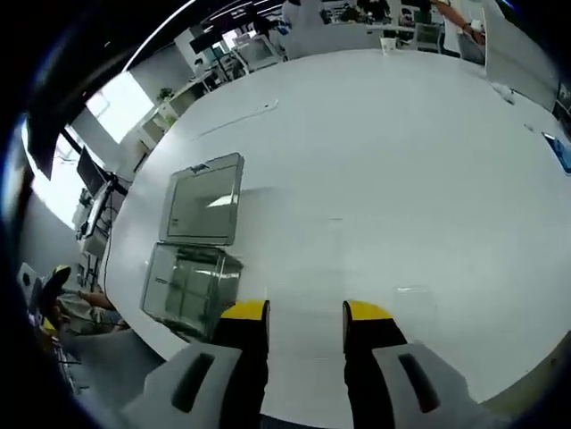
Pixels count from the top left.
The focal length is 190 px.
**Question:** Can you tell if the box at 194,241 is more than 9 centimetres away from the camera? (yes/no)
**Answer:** yes

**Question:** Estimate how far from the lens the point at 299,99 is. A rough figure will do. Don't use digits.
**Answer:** forty-one centimetres

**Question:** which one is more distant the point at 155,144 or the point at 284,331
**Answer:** the point at 155,144

